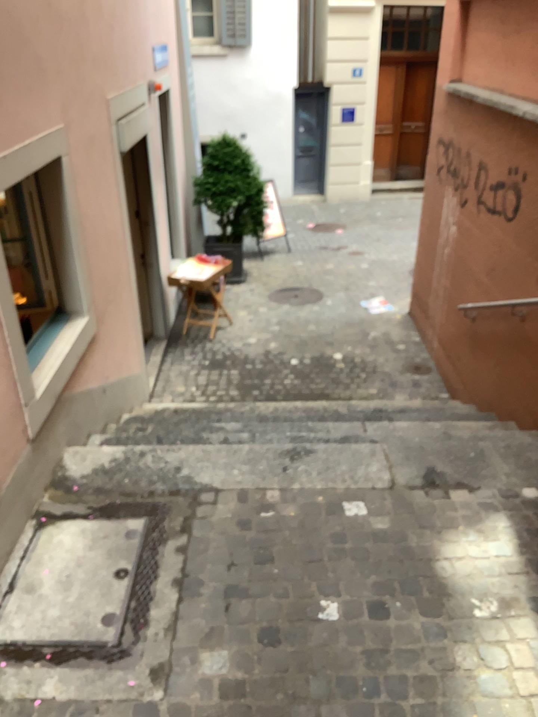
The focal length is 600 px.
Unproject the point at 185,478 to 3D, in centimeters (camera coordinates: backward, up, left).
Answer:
(-309, -66, 42)

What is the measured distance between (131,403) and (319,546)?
2440 mm

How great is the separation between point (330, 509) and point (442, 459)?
759 millimetres

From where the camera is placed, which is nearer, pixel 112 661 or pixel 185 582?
pixel 112 661

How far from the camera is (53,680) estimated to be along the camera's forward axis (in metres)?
2.07

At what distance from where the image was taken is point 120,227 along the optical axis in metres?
4.41

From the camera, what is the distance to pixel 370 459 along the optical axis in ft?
10.6

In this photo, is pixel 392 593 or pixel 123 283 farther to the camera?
pixel 123 283

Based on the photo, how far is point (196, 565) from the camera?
254 centimetres

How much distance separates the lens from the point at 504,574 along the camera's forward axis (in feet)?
8.13

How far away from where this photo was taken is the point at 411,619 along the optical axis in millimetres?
2283

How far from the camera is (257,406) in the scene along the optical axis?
15.6 ft

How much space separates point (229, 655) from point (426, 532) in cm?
105

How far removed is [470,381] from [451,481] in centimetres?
179

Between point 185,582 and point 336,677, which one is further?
point 185,582

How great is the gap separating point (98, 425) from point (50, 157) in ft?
5.67

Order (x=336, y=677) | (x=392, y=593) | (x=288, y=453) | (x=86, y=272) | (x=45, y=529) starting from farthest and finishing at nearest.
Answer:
(x=86, y=272), (x=288, y=453), (x=45, y=529), (x=392, y=593), (x=336, y=677)

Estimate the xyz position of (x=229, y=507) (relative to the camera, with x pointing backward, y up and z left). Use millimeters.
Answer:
(-2887, -747, 182)

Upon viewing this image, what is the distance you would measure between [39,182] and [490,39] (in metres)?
3.38

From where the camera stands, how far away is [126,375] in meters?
4.59

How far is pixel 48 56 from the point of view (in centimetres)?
306

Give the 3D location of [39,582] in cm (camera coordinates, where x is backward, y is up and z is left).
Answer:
(-246, -94, 93)

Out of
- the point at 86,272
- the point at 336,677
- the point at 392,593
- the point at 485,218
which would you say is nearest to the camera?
the point at 336,677
